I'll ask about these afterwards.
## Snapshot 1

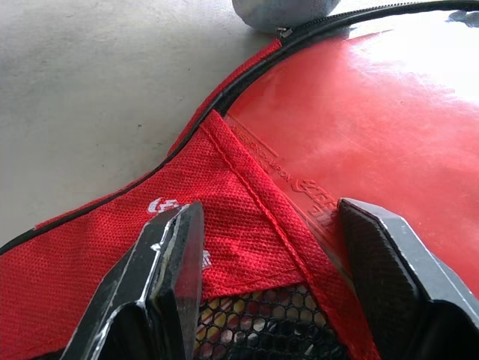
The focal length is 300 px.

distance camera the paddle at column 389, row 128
11.8 cm

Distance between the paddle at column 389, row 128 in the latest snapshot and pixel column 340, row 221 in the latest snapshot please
4.8 cm

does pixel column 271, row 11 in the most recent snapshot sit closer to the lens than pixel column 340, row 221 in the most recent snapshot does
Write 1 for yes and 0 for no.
0

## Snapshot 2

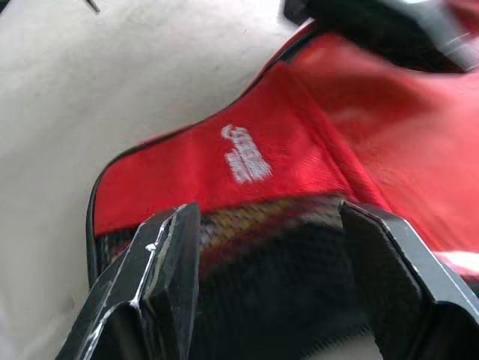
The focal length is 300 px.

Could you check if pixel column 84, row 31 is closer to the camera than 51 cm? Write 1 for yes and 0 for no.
1

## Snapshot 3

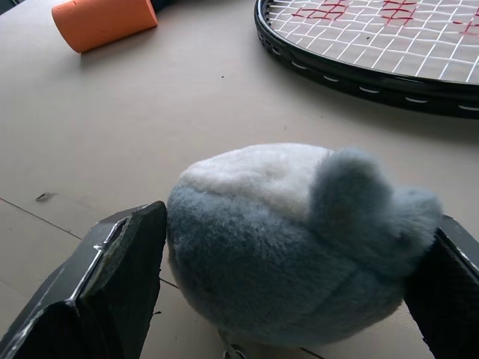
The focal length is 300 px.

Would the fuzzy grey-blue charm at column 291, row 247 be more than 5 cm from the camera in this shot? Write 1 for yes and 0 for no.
1

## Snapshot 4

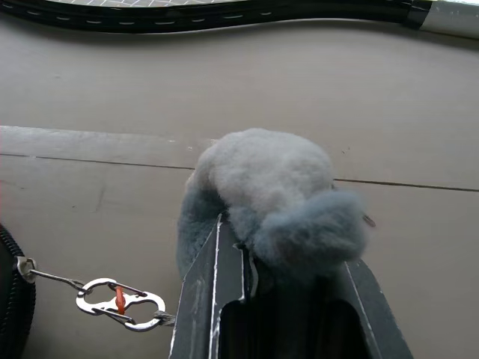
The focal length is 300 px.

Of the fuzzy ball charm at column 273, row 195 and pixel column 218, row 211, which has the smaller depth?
the fuzzy ball charm at column 273, row 195

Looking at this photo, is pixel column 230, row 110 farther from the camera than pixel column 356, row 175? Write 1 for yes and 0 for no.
1

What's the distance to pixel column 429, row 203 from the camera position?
15.6 cm

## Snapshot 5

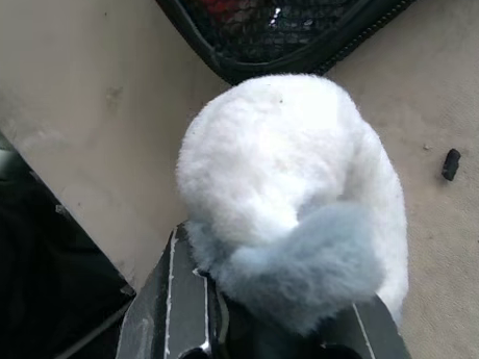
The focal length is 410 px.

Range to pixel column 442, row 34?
12.9 cm

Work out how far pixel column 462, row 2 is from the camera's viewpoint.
12.8 cm

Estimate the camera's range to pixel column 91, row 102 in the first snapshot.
16.9 cm

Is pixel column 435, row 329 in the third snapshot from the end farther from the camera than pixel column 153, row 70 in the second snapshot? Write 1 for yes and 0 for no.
0

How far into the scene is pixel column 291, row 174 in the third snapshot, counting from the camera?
7.9 cm

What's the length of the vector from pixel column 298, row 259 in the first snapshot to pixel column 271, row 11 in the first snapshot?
13.9 cm

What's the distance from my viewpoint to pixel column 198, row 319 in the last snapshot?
6.2 cm

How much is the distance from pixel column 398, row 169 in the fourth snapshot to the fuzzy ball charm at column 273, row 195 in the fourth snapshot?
13.4 cm

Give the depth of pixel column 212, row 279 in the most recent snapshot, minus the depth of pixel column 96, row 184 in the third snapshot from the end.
-11.5 cm

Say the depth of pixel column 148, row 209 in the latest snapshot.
15.9 cm

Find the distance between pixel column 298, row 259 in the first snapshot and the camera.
9.4 cm

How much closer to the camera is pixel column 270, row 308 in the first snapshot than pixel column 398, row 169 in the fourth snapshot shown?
7.9 cm

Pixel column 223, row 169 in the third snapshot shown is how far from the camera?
8.8 cm

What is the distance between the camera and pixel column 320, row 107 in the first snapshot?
12.7 cm

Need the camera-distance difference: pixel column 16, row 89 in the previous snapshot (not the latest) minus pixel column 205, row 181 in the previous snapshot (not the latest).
10.1 cm

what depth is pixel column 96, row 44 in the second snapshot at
24.2 cm

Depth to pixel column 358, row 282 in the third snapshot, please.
6.7 cm

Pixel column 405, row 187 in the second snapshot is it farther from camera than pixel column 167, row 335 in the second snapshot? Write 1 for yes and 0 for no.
1

